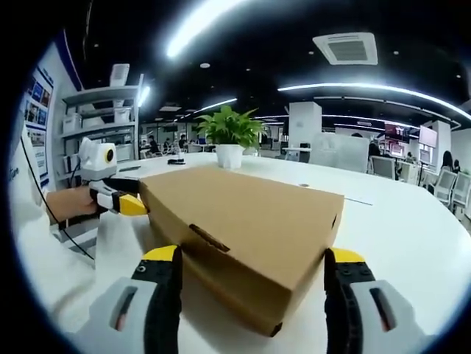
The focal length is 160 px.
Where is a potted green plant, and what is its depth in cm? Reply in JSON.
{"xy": [231, 130], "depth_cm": 75.5}
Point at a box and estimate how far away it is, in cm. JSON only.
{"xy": [254, 246], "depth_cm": 8.7}
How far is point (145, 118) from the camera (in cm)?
462.0
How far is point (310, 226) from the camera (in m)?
0.108
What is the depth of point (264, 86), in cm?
380.0
